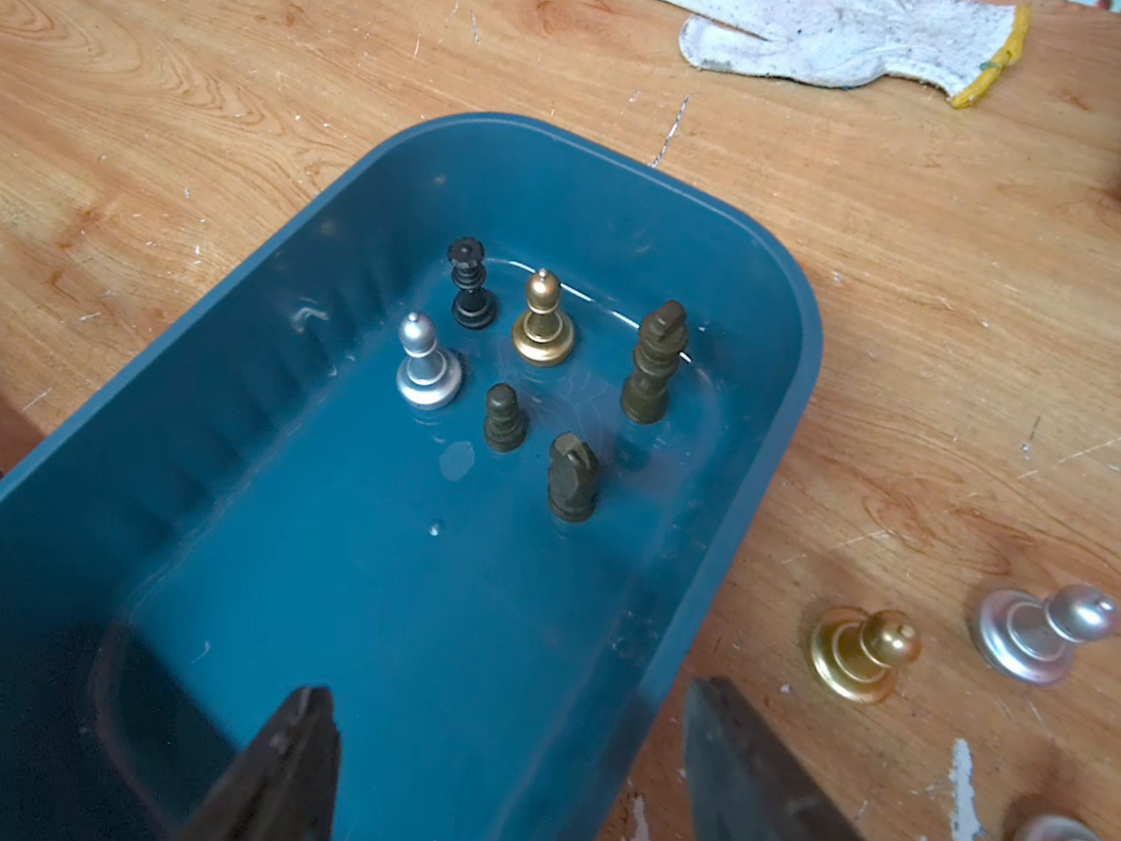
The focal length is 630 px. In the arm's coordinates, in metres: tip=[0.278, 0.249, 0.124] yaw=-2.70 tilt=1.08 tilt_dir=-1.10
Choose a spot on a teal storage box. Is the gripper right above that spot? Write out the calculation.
Teal storage box: at (308, 576)
Where the gripper would land: (529, 775)
Error right in the picture ≈ -0.075 m
Error up in the picture ≈ 0.053 m
Picture right, in the arm's axes = (cos(yaw), sin(yaw)) = (cos(-2.70), sin(-2.70)) = (-0.904, -0.427)
Picture up, in the arm's axes = (-sin(yaw), cos(yaw)) = (0.427, -0.904)
Move = error right · picture right + error up · picture up = -0.075 · (-0.904, -0.427) + 0.053 · (0.427, -0.904) = (0.090, -0.016) m
New position = tip + move = (0.278, 0.249) + (0.090, -0.016) = (0.368, 0.233) m
Length of the move = √(0.090² + (-0.016)²) = 0.091 m
Lined up (within 0.02 m)? 0.091 ≥ 0.02, so no
